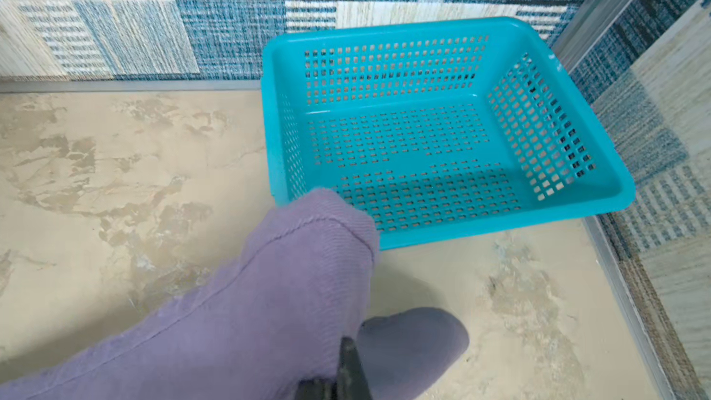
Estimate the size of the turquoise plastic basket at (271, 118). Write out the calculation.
Real span: about 36.1 cm
Opposite edges: (267, 148), (596, 117)
Apparent span = sqrt((596 - 267)^2 + (148 - 117)^2) = 330 px
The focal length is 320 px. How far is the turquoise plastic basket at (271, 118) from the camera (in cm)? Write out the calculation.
Distance from the camera = focal length * real span / apparent span = 320 * 36.1 / 330 = 35.0 cm
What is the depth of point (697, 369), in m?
0.353
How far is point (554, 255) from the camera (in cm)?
39.5
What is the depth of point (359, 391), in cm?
7.3
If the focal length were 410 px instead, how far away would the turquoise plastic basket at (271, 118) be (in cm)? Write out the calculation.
Distance from the camera = focal length * real span / apparent span = 410 * 36.1 / 330 = 44.9 cm
